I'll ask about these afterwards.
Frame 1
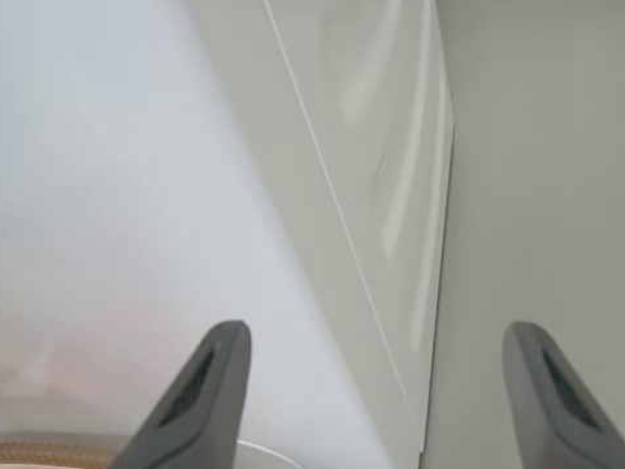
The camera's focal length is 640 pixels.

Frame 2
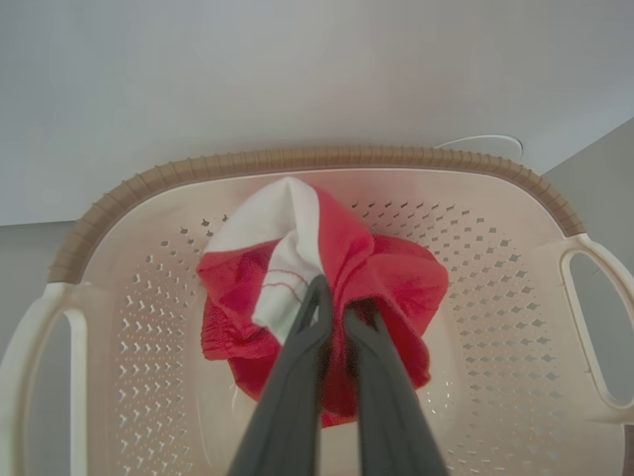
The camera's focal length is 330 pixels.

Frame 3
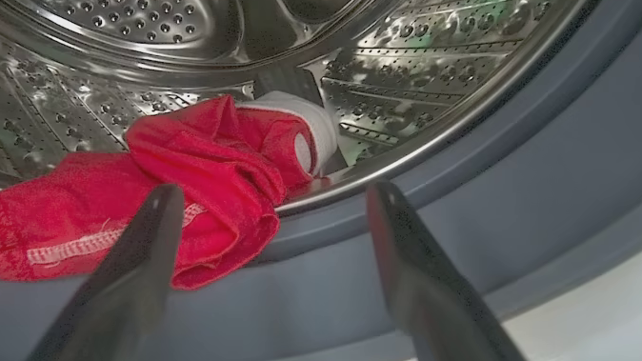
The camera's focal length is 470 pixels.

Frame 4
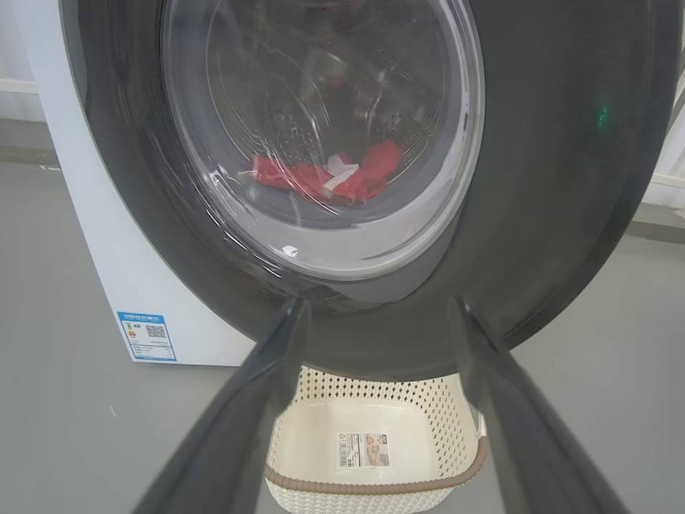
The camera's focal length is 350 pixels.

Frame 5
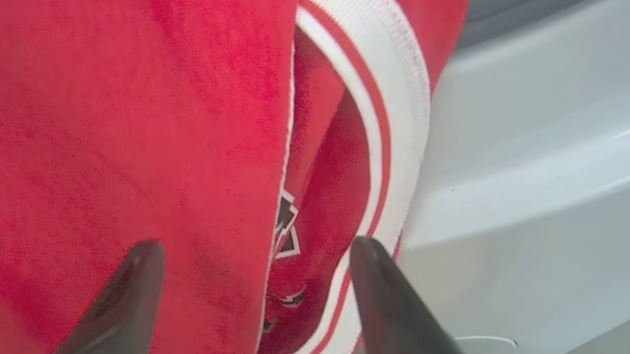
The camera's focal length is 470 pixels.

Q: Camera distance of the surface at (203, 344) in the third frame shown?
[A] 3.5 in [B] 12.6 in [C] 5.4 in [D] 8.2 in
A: [D]
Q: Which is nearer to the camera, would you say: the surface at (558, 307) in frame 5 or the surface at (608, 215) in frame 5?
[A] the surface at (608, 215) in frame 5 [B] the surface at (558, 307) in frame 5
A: [A]
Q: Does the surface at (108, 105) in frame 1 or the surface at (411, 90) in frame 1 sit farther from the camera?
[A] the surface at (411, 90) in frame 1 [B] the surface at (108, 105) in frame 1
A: [A]
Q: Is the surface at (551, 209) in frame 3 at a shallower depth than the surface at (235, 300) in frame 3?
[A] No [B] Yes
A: [B]
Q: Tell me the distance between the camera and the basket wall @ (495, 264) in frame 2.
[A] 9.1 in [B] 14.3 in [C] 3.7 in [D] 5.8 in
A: [A]
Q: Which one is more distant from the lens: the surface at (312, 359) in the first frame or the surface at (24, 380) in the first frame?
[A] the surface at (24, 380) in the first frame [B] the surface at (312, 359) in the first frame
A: [A]
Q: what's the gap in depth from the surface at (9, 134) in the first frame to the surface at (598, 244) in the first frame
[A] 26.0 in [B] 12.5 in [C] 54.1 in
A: [B]
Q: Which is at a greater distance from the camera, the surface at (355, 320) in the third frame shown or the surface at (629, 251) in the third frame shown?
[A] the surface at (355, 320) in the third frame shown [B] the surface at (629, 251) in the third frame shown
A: [A]
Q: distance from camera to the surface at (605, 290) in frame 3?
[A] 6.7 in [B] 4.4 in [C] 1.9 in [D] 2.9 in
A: [A]
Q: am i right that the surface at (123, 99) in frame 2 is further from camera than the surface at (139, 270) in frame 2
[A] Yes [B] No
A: [B]
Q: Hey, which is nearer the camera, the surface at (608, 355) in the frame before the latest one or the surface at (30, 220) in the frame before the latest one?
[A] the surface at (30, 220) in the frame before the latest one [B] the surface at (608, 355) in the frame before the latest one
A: [B]
